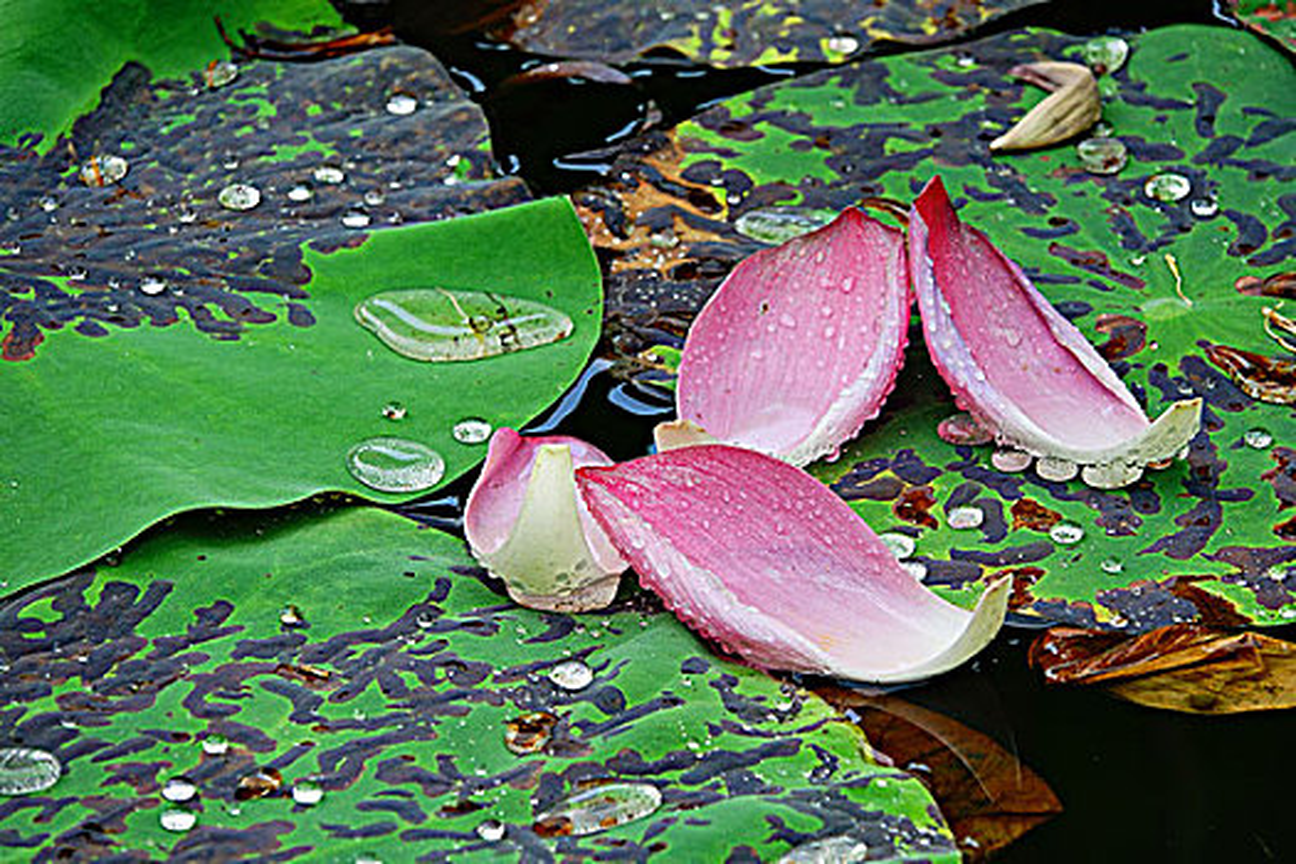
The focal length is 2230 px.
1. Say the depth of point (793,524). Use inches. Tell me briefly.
Looking through the camera, point (793,524) is about 19.6 in away.
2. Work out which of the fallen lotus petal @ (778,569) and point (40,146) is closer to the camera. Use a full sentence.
Between the fallen lotus petal @ (778,569) and point (40,146), the one that comes first in depth is the fallen lotus petal @ (778,569).
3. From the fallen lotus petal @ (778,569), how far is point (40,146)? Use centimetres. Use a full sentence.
Taking depth into account, the fallen lotus petal @ (778,569) and point (40,146) are 25.7 cm apart.
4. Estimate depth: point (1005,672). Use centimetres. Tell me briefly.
Along the camera's viewing axis, point (1005,672) is 50.2 cm out.
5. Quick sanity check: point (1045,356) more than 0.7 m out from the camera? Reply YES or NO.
NO.
